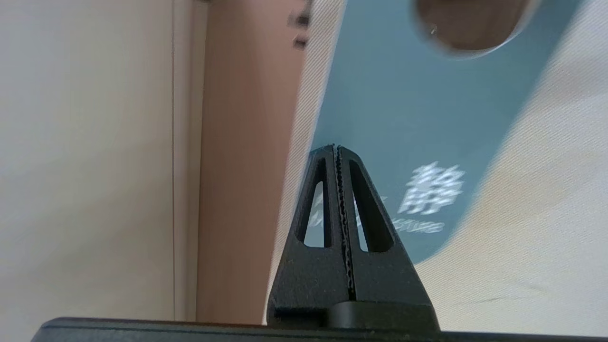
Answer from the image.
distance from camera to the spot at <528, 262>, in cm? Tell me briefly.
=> Roughly 18.0 cm.
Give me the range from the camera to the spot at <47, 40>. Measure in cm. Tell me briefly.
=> Maybe 33.5 cm.
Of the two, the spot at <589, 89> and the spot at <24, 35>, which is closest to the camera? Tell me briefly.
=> Looks like the spot at <589, 89>.
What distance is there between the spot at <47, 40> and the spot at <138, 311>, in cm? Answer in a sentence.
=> I get 49.0 cm.
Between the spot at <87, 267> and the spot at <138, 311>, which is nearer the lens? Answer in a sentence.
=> Pretty sure it's the spot at <87, 267>.
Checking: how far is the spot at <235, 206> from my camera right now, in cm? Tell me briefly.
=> Estimated at 58.3 cm.
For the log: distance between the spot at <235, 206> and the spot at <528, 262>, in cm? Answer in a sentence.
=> My estimate is 48.1 cm.
